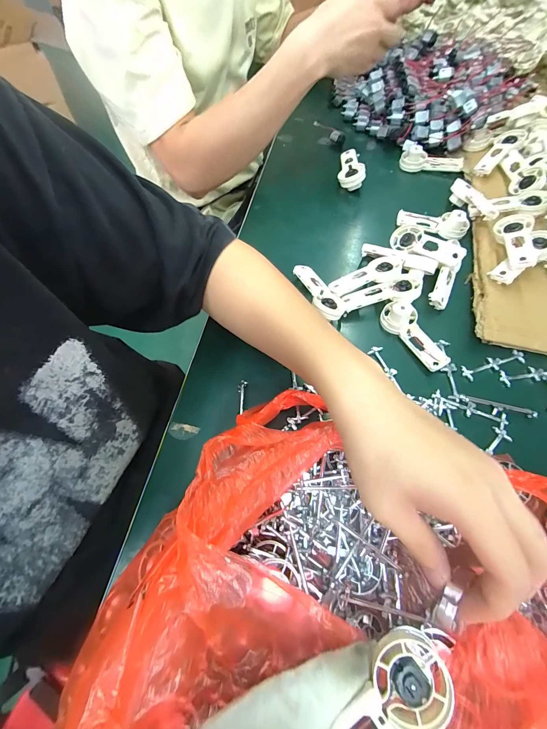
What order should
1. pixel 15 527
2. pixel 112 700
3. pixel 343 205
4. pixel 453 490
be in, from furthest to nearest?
pixel 343 205, pixel 15 527, pixel 112 700, pixel 453 490

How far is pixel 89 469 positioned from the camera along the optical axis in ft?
1.012

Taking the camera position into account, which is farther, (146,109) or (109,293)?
(146,109)

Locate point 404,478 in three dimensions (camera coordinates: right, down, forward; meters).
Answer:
(0.073, 0.064, 0.176)

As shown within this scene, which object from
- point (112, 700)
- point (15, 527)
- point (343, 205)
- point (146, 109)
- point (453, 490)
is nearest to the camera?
point (453, 490)

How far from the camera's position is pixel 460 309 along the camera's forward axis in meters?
0.382

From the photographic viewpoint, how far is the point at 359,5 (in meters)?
0.376

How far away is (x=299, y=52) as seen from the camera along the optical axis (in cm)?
37.8

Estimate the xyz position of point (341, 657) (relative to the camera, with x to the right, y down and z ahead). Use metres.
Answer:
(0.039, 0.170, 0.183)

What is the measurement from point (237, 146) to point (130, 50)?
16.1cm

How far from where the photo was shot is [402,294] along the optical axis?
1.193ft

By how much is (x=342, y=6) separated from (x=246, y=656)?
649mm

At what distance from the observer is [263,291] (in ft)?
0.921

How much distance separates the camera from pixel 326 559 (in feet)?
0.879

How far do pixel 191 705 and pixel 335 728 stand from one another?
0.309ft

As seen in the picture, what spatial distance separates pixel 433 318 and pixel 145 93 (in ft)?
1.524

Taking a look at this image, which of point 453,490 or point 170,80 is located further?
point 170,80

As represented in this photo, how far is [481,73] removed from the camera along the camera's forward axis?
1.636ft

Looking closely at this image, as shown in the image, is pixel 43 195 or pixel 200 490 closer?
pixel 43 195

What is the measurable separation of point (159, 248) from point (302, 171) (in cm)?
38.5

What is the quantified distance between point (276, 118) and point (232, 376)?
0.364 meters

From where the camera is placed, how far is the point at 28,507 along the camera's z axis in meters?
0.273

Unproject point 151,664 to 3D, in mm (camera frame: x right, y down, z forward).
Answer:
(-71, 174, 182)
